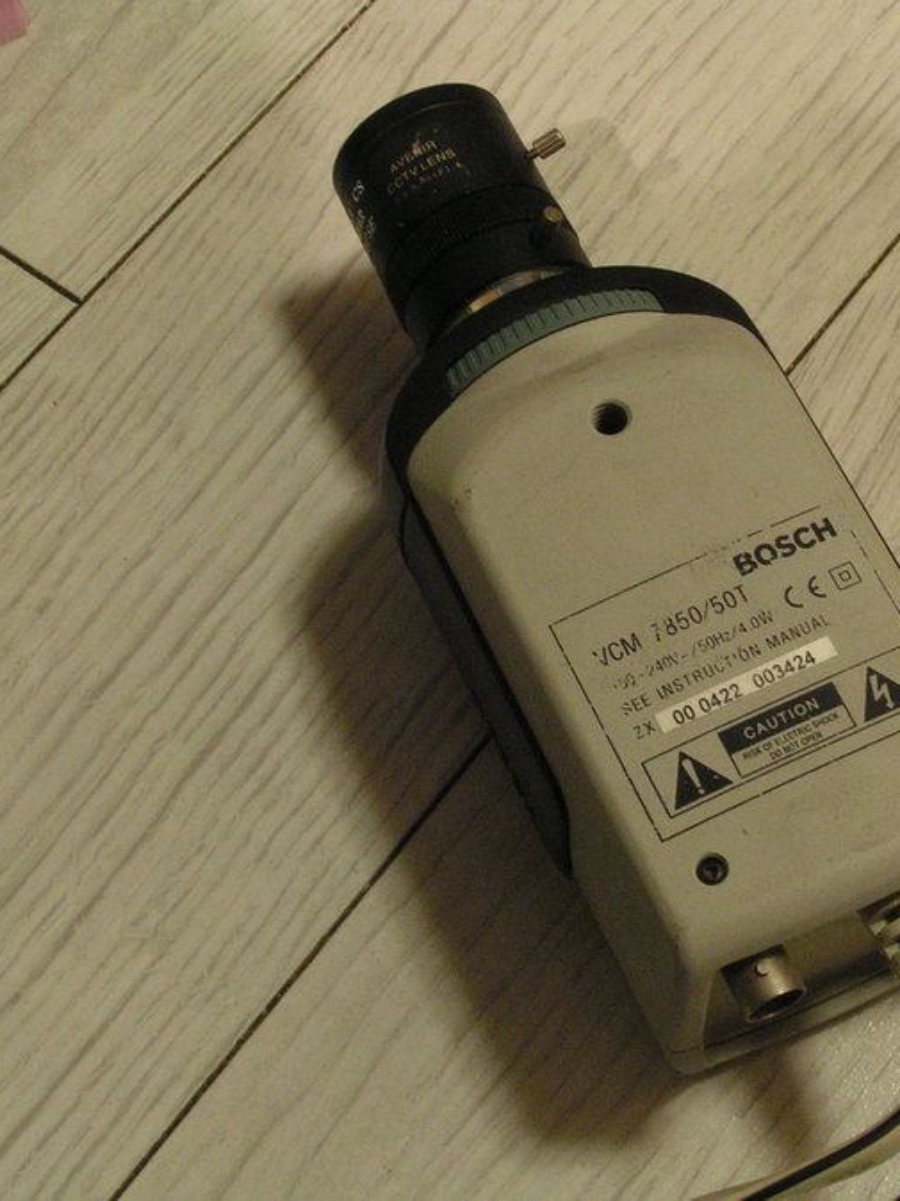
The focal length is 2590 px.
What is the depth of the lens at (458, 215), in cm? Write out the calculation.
Opposite edges: (406, 93), (502, 284)
Real span ≈ 3.7 cm
Span in the image = √((502 - 406)² + (284 - 93)²) = 214 px
Depth = focal length × real span / span in the image = 2590 × 3.7 / 214 = 44.8 cm
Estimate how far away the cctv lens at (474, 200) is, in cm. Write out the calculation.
Opposite edges: (412, 91), (505, 281)
Real span ≈ 3.7 cm
Span in the image = √((505 - 412)² + (281 - 91)²) = 212 px
Depth = focal length × real span / span in the image = 2590 × 3.7 / 212 = 45.2 cm
